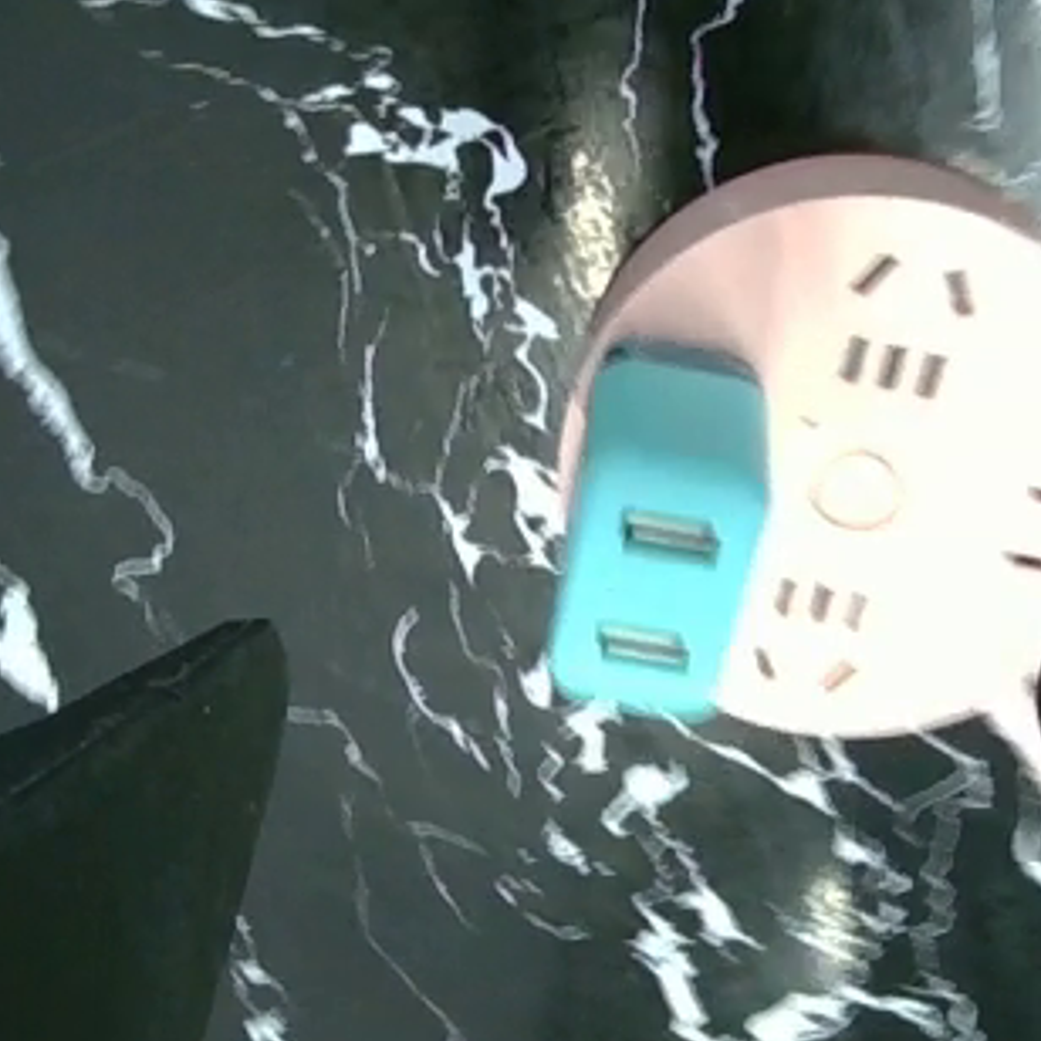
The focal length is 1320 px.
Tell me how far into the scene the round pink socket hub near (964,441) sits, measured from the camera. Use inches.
8.5 in.
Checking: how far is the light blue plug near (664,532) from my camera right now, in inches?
6.9 in.
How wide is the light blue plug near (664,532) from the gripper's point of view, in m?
0.025 m.
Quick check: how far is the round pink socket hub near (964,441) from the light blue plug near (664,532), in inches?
2.6 in.
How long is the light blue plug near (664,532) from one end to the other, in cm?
5.3 cm.
